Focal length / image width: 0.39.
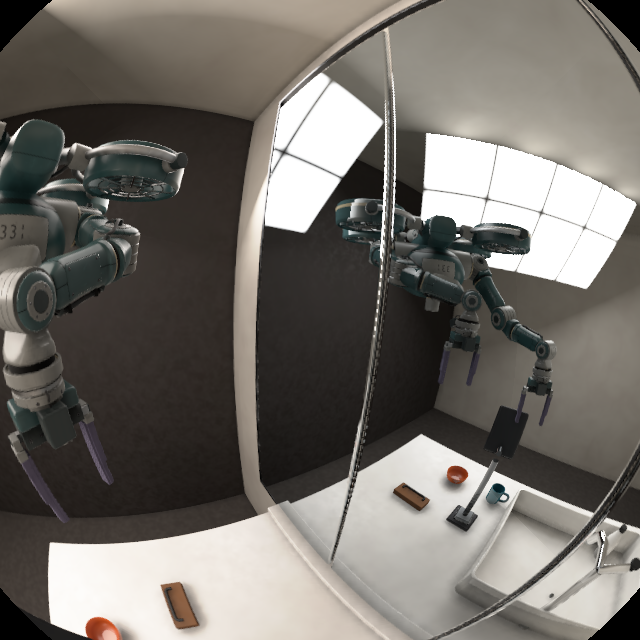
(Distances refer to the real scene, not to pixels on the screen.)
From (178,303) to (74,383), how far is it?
2.490 ft

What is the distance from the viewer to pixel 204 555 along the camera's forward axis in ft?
1.463

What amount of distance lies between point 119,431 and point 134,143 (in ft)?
4.714

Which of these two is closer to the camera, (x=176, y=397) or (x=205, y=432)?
(x=176, y=397)

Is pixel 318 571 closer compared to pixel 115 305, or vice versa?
pixel 318 571

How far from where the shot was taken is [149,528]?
3.280 feet

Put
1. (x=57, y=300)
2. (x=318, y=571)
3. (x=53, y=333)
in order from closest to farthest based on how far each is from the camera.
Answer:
1. (x=57, y=300)
2. (x=318, y=571)
3. (x=53, y=333)

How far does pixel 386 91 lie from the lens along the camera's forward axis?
27.5 centimetres

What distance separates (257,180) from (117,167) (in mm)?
845

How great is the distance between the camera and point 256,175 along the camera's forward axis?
1.046 m

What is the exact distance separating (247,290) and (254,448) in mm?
844

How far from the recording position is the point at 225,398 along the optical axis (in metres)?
1.384

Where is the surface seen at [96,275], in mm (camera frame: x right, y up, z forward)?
(-261, 52, 209)

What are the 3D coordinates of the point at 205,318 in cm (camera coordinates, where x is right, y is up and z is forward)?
(-60.6, 0.8, 123.9)

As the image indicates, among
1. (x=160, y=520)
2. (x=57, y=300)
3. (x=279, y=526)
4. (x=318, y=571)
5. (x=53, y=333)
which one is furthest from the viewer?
(x=160, y=520)

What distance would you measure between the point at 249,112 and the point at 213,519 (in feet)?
8.478

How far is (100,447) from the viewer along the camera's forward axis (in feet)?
0.624

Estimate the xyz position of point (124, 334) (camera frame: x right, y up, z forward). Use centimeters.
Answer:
(-97.5, -7.2, 98.9)

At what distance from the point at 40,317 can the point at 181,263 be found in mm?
1131

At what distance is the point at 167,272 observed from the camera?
107.5 centimetres

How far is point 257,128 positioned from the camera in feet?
3.521

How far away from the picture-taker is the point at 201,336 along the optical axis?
1242mm
